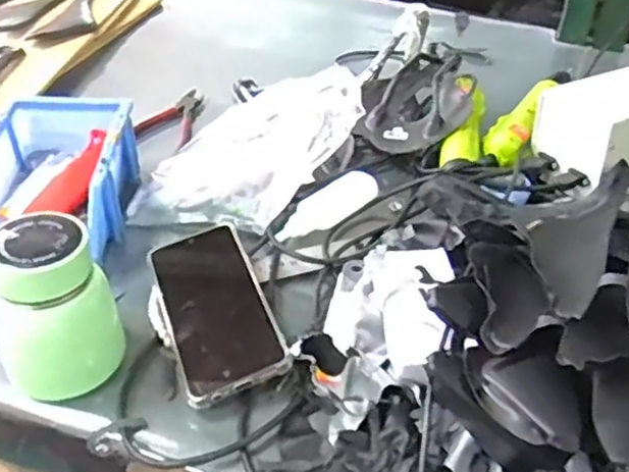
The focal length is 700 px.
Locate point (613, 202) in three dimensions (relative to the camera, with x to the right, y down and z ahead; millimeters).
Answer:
(261, -29, 601)

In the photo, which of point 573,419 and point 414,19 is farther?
point 414,19

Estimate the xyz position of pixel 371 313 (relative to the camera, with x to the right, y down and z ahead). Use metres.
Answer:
(0.046, 0.061, 0.562)

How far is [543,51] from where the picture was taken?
990mm

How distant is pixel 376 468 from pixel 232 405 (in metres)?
0.113

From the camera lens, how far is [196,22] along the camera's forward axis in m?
1.008

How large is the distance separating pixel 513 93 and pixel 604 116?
9.19 inches

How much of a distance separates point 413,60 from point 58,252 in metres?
0.502

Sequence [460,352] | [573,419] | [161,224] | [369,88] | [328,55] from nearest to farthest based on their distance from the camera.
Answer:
1. [573,419]
2. [460,352]
3. [161,224]
4. [369,88]
5. [328,55]

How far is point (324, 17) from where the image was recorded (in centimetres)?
97.2

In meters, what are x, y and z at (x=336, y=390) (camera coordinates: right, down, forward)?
(0.017, 0.114, 0.529)

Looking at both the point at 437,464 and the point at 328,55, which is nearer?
the point at 437,464

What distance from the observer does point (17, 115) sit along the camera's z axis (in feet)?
2.302

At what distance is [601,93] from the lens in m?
0.801

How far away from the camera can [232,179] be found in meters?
0.665

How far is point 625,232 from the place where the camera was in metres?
0.588

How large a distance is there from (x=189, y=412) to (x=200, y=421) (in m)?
0.011

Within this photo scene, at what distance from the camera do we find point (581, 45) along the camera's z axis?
97.9 cm

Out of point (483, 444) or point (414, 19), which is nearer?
point (483, 444)

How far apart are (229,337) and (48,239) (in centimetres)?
14.8

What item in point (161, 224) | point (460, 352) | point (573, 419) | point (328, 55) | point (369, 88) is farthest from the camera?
point (328, 55)

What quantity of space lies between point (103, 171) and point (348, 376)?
0.898 feet

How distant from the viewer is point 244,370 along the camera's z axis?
0.522 meters
